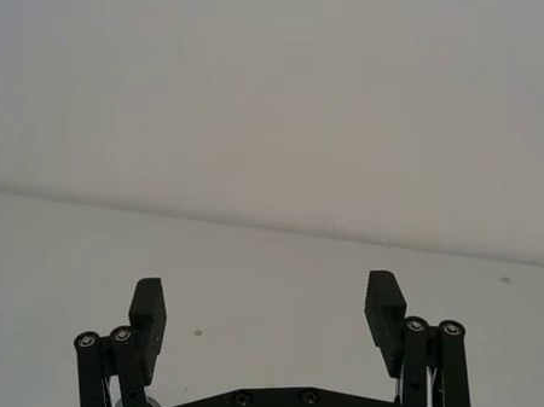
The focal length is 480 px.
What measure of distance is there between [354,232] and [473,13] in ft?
0.651

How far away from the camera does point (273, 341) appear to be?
0.325 m

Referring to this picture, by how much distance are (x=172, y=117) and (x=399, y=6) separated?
21.2 centimetres

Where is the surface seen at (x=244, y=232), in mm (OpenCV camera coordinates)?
(-26, 27, 443)

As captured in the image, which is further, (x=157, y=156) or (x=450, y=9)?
(x=157, y=156)

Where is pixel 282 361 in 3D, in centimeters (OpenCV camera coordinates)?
(0.7, 10.5, 30.9)

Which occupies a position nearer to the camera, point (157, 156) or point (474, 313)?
point (474, 313)

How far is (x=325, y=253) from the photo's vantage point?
1.376 ft

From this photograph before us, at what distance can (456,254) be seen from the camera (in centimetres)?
42.7

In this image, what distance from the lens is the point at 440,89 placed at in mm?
371

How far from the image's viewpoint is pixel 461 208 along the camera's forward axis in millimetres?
409

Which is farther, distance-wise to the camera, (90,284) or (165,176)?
(165,176)

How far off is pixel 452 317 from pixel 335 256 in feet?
0.352

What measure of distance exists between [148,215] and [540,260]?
0.357 meters

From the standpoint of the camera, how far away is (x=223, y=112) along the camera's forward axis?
0.424 metres

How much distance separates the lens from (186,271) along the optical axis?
38.8 centimetres

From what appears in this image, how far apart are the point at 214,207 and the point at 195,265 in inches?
3.59

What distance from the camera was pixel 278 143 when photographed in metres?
0.423

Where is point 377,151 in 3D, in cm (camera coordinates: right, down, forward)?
(8.8, -4.3, 40.5)

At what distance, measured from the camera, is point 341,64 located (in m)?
0.380

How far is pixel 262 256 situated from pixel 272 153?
0.304 ft
